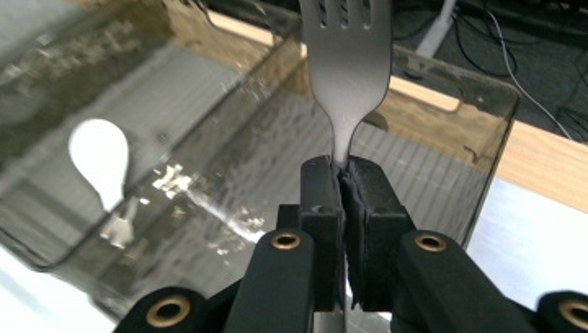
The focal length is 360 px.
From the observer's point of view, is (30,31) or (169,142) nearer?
(169,142)

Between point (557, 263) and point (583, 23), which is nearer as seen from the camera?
point (557, 263)

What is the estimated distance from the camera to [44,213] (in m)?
0.287

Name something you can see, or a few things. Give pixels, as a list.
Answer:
- silver fork (343, 44)

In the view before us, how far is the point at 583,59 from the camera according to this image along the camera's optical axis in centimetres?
130.4

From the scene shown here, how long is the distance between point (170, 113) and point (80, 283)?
19.2cm

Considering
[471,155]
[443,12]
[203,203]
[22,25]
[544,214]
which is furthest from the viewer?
[443,12]

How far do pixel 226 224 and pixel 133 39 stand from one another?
22.3cm

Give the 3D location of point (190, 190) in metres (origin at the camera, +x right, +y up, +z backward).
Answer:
(-0.067, -0.015, -0.232)

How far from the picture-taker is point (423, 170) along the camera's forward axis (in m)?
0.298

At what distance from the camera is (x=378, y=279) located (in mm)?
76

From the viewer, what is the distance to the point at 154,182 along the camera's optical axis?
0.216 metres

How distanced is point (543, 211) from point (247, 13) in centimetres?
30.5

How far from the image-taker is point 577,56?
1313 millimetres

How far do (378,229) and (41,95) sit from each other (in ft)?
1.123

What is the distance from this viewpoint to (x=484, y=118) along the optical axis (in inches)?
10.70

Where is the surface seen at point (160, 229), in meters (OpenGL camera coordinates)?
(-0.082, -0.039, -0.222)

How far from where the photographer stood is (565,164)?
0.312m
